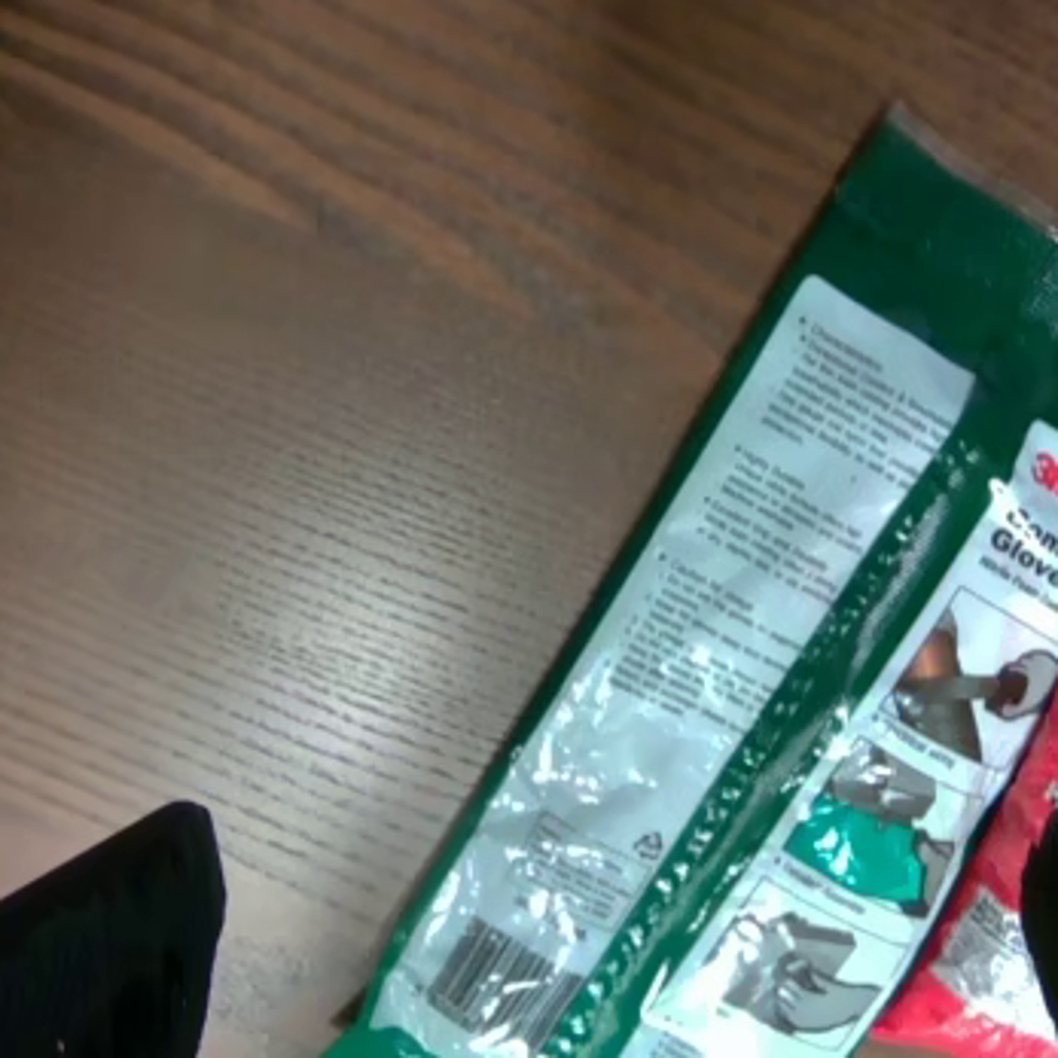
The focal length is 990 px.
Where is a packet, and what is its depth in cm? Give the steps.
Position in the image: (980, 419)
Opposite edges: (608, 577), (979, 811)
Size in pixels = √((979 − 608)² + (811 − 577)²) = 439 px
True size ≈ 11.9 cm
Depth = focal length × true size ÷ size in pixels = 990 × 11.9 ÷ 439 = 26.8 cm
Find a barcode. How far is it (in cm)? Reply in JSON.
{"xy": [498, 992], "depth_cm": 27.9}
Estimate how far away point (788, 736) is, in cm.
26.4
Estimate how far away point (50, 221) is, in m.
0.243
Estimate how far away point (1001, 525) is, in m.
0.253
